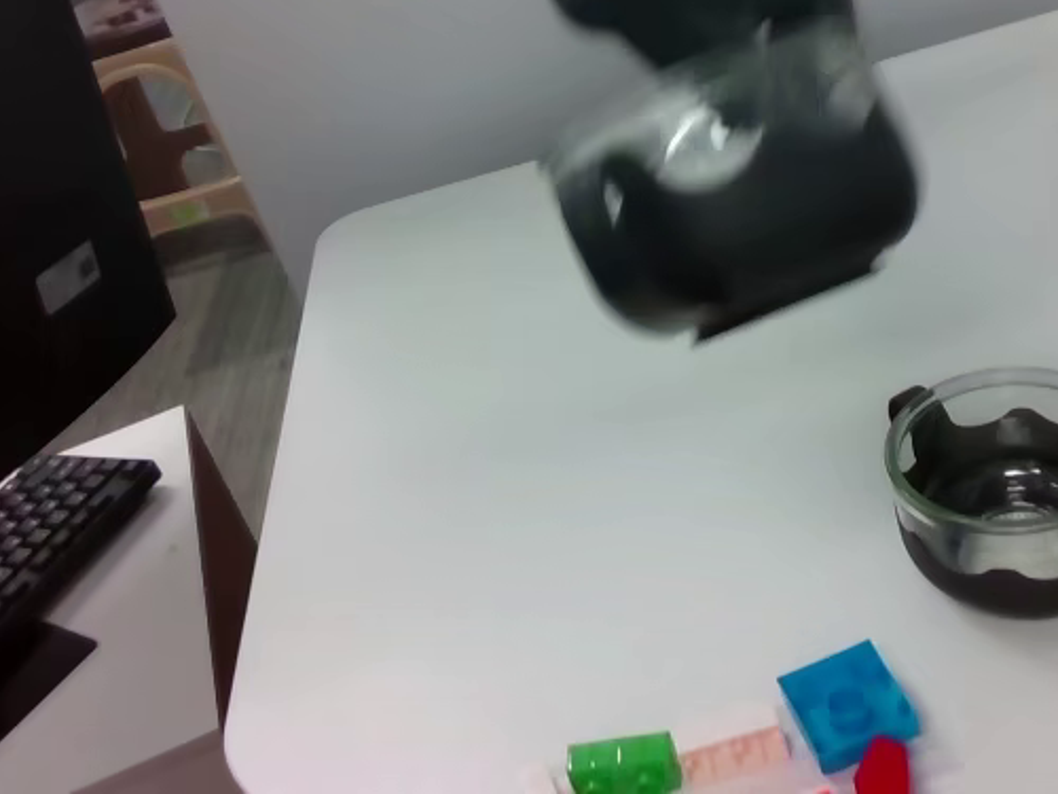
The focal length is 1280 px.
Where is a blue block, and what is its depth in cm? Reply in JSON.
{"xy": [845, 697], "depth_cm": 38.0}
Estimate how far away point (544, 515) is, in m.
0.496
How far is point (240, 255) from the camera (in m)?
2.399
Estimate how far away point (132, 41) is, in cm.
255.6
